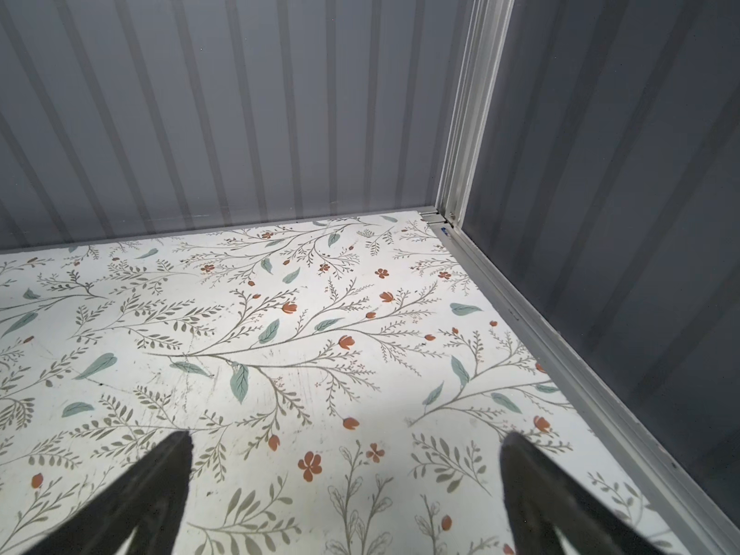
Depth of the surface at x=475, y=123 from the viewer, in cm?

Around 46.1 cm

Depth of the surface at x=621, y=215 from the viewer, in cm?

Around 29.3 cm

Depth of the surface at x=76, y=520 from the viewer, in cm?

Around 5.7 cm

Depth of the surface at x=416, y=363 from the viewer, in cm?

Around 28.4 cm

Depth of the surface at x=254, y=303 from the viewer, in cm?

Around 32.7 cm

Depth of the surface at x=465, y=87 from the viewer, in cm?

Around 44.7 cm

